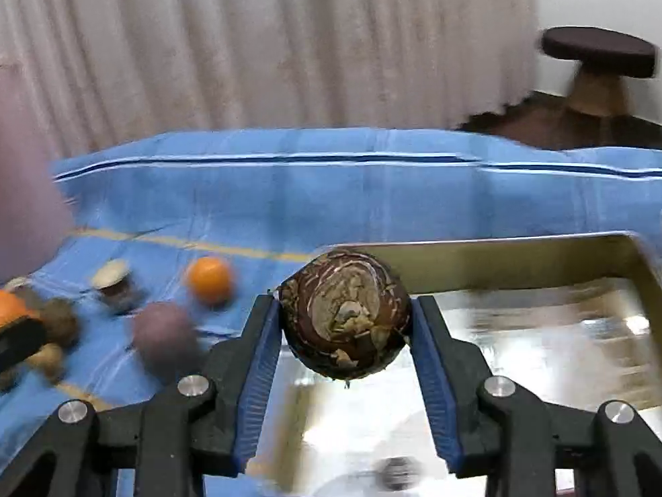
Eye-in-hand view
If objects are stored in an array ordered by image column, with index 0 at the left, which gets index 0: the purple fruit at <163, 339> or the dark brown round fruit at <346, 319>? The purple fruit.
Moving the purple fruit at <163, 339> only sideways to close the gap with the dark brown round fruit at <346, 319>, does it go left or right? Right.
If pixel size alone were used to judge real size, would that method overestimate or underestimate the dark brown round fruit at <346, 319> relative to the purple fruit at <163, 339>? Overestimate.
